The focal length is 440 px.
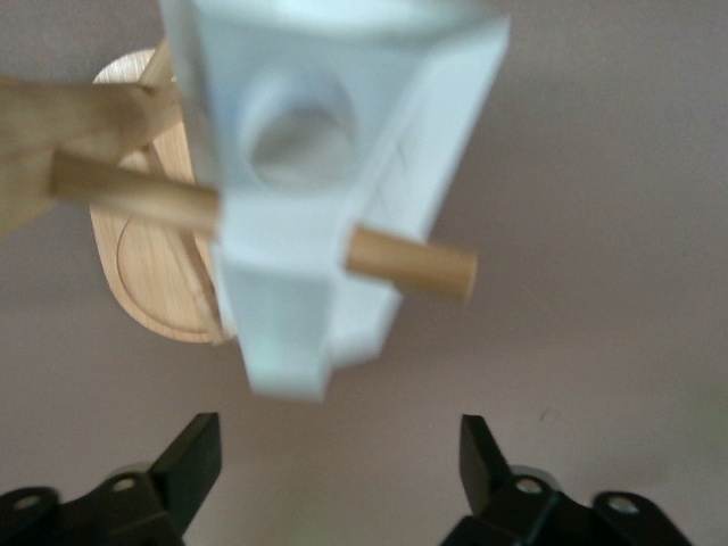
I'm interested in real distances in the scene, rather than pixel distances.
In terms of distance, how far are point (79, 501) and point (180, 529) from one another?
0.044m

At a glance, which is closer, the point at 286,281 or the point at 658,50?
the point at 286,281

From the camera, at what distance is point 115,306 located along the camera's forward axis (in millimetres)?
352

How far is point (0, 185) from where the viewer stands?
0.222 feet

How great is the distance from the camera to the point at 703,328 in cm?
53.2

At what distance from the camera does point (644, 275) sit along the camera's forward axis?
47.6cm

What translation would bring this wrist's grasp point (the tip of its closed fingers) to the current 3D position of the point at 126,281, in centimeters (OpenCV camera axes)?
(-17.5, -5.9, 17.4)

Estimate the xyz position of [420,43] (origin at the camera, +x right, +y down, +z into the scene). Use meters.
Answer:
(0.017, -0.076, 0.141)

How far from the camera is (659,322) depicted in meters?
0.510

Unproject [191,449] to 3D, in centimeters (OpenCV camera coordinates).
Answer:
(-5.1, 5.0, 12.8)

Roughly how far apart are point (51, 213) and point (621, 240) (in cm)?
50.6

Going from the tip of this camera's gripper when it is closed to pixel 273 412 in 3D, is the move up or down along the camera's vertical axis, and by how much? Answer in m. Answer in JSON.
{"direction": "down", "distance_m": 0.069}

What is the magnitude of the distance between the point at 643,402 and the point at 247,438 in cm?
48.9

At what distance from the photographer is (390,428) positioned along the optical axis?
0.473 m

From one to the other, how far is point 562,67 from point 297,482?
1.556ft

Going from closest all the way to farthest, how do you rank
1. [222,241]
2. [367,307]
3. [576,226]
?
[222,241], [367,307], [576,226]

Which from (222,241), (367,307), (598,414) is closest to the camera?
(222,241)

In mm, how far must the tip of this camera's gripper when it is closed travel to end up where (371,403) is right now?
297

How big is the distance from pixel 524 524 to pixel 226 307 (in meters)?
0.087

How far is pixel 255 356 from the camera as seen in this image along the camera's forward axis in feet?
0.337

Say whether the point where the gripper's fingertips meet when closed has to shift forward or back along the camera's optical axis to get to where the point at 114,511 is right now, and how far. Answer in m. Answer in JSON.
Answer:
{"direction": "back", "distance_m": 0.067}

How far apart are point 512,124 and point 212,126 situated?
0.336 meters

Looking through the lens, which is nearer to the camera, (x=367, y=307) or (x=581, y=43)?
(x=367, y=307)

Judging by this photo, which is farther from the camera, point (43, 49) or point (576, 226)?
point (576, 226)

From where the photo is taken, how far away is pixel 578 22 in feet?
1.152

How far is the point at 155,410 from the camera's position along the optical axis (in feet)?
1.303

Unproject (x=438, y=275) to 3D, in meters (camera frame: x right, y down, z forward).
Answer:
(0.012, 0.000, 0.078)
